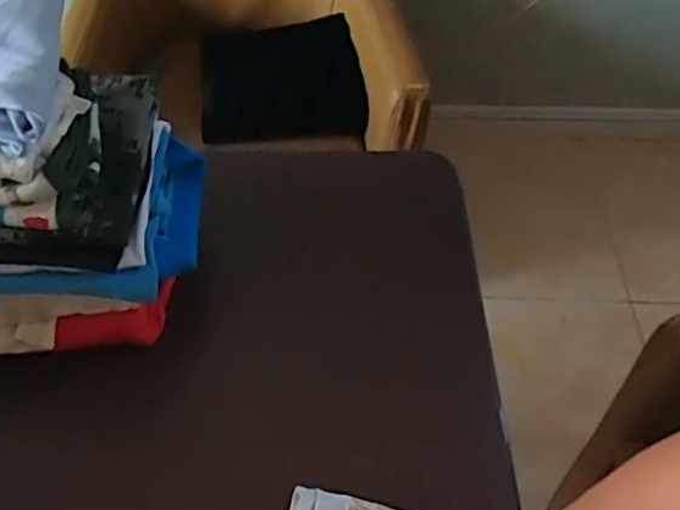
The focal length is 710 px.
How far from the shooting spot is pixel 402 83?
1.31 metres

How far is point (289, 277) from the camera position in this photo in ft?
2.92

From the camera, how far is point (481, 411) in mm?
856

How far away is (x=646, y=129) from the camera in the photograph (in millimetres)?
2267

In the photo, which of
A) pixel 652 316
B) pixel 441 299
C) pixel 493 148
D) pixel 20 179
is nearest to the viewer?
pixel 20 179

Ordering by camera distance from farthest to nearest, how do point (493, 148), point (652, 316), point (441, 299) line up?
1. point (493, 148)
2. point (652, 316)
3. point (441, 299)

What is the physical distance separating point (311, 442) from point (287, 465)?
4.6cm

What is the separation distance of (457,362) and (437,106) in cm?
142.2

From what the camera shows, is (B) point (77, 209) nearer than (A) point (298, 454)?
Yes

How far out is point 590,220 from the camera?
2.25 m

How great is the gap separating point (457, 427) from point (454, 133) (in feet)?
4.78

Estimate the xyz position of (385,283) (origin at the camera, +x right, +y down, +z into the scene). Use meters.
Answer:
(0.054, 0.035, 0.877)

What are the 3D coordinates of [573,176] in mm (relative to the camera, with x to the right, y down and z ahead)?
(716, -244, 2252)

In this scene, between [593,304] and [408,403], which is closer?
[408,403]

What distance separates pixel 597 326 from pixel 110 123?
4.792 feet

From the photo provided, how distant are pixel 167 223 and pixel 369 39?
785mm

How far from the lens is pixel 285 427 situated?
3.024 feet

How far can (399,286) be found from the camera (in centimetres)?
87.5

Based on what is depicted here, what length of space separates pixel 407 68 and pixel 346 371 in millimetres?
662

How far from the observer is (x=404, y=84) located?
131.0 centimetres

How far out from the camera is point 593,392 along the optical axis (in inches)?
66.54

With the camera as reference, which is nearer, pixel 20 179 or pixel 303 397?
pixel 20 179

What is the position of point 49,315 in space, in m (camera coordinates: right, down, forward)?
(-0.297, 0.062, 0.699)
